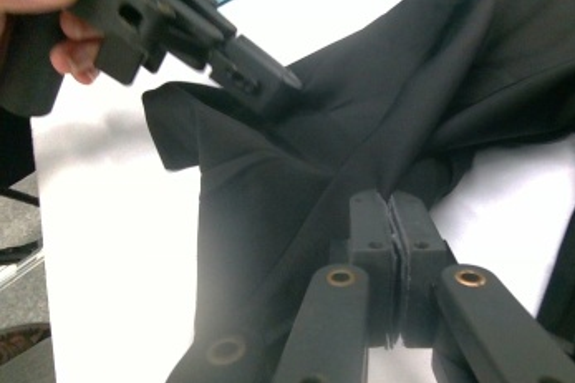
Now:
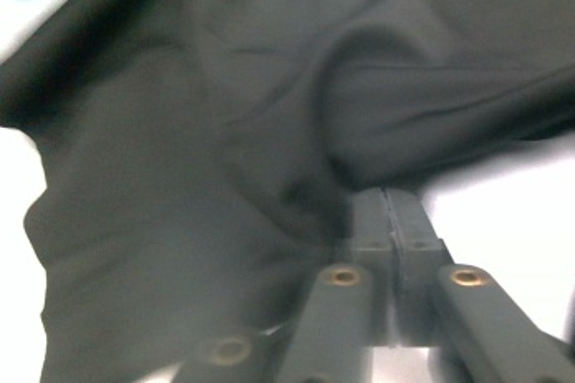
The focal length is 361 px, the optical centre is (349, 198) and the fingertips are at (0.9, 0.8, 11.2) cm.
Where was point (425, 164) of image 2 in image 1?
[439, 167]
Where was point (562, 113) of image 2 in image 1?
[545, 111]
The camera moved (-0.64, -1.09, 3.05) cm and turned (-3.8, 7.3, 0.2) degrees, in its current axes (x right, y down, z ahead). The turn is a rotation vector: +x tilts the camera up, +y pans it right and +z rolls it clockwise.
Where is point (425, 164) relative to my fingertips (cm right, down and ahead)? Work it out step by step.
In image 1: (439, 167)
Lens distortion: small
Corrected for the turn = (439, 167) rotated by (3.8, -7.3, -0.2) degrees = (392, 143)
Disparity in x = 392 − 425 = -33 px
Pixels from centre = 392 − 349 = 43 px
Depth = (focal length × move right − pixels from centre × move ahead) / disparity = (361 × (-0.64) − 43 × 3.05) / (-33) = (-231.04 − 131.15) / (-33) = -362.19 / (-33) = 11.0 cm
Right of the camera = (x − centre x) × depth / focal length = (425 − 349) × 11.0 / 361 = 2.3 cm
Down from the camera = (y − centre y) × depth / focal length = (164 − 198) × 11.0 / 361 = -1.0 cm
From the fingertips = (right, down, depth) − fingertips = (2.3, -1.0, 11.0) − (0.9, 0.8, 11.2) = (1.4, -1.8, -0.2) cm
Between the fingers? no
